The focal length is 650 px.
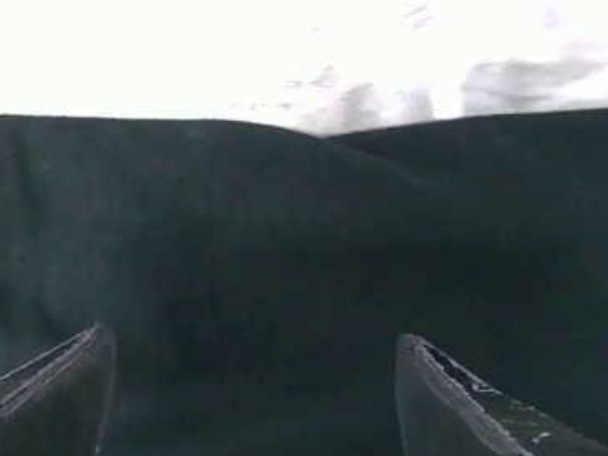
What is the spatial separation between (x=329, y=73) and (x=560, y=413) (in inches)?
4.65

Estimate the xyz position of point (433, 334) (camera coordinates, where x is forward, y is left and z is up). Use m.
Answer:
(0.184, -0.037, -0.030)

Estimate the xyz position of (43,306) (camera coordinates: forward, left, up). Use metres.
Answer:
(0.179, 0.074, -0.022)

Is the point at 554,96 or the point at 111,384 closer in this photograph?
the point at 111,384

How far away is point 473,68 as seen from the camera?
17.9 centimetres

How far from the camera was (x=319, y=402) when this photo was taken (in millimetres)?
184

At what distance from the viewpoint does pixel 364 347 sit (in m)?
0.18

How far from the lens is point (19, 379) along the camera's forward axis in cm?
10.6

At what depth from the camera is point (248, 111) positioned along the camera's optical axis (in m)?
0.18

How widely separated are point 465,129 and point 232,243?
70 millimetres

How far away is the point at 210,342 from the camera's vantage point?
18.2cm

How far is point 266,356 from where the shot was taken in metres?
0.18

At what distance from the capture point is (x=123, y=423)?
18.3 cm

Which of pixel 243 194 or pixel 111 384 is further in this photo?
pixel 243 194

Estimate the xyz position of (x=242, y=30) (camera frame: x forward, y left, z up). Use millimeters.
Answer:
(176, 17, 53)

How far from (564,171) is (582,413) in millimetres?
71

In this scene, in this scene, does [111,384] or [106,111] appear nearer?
[111,384]

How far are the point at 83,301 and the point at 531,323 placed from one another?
0.13m

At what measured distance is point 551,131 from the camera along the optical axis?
0.18 meters

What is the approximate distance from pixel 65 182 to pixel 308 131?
6.8cm

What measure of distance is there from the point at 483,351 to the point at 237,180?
8.5 cm
